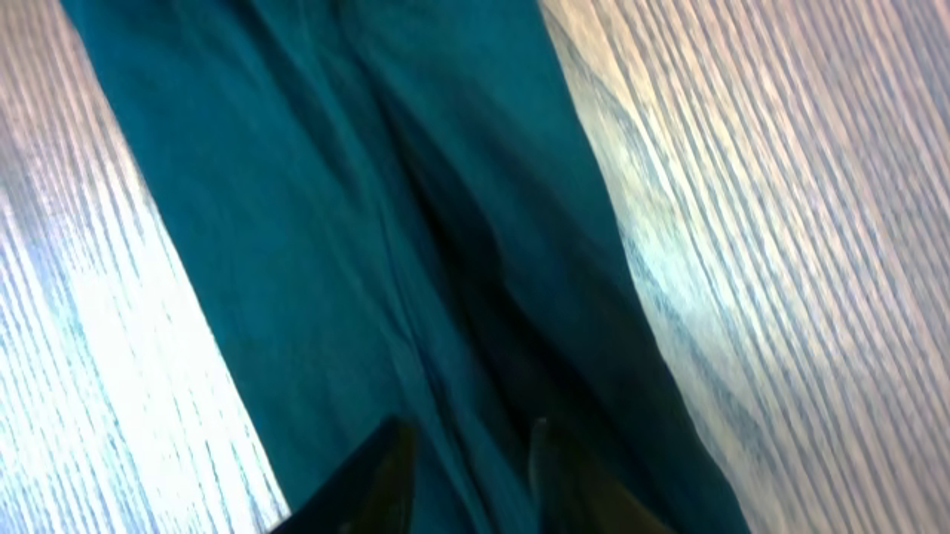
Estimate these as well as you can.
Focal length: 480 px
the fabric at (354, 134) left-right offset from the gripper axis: 4 cm to the left
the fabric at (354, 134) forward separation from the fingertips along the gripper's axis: 8 cm
